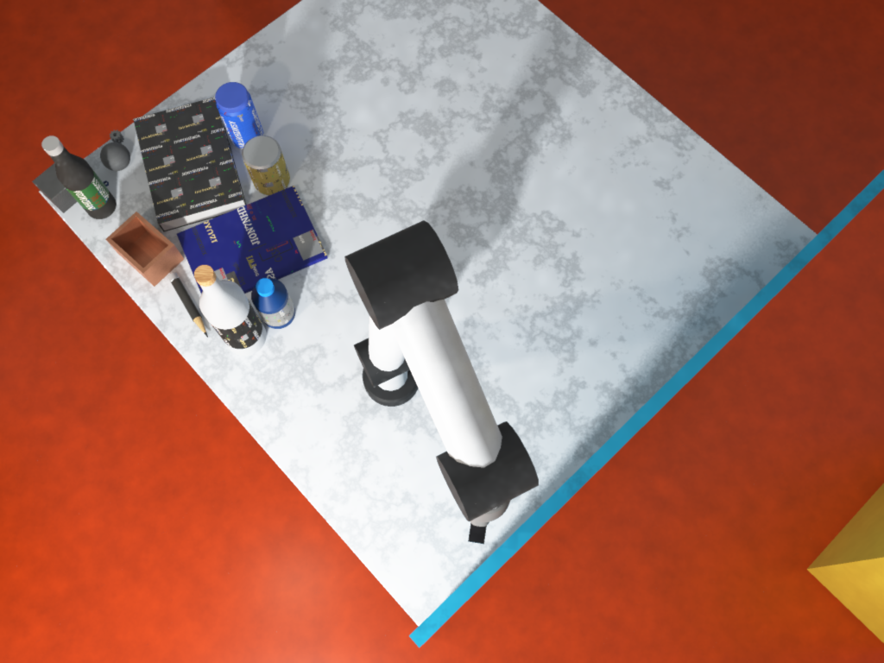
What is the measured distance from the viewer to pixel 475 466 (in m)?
0.89

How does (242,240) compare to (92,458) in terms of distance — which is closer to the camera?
(242,240)

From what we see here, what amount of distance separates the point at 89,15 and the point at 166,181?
1.37 m

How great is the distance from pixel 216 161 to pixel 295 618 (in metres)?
1.13

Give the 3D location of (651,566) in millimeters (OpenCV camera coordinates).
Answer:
(527, 592, 2124)

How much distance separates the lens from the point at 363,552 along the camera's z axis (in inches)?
57.49

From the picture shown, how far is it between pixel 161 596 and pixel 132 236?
38.24 inches

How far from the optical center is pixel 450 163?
1713 mm

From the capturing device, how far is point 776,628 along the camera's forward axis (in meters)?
2.08

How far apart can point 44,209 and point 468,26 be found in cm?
140.1

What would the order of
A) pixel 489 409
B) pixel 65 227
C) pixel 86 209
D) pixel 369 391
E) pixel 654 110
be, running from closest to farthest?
pixel 489 409
pixel 369 391
pixel 86 209
pixel 654 110
pixel 65 227

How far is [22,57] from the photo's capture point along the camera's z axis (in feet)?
8.62

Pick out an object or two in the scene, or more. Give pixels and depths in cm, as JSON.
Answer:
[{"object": "can", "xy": [266, 165], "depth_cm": 158.6}, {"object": "book", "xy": [188, 164], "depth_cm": 167.1}]

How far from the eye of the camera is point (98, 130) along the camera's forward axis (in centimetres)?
254.1

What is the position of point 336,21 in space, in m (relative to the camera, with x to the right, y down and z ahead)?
(-0.229, -0.673, 1.828)

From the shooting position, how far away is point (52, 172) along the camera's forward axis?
5.384ft

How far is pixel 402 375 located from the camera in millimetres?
1468

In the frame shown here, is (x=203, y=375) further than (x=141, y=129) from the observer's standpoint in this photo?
No
